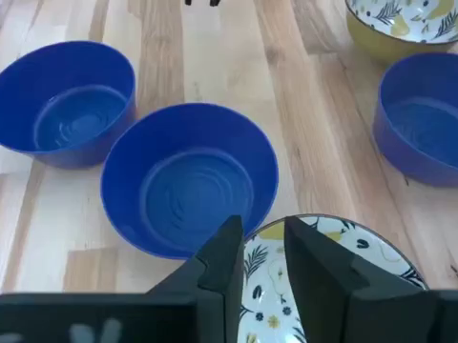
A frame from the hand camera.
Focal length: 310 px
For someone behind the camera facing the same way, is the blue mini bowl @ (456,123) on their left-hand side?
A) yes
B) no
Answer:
B
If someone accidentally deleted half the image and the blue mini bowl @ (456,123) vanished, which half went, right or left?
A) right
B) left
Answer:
A
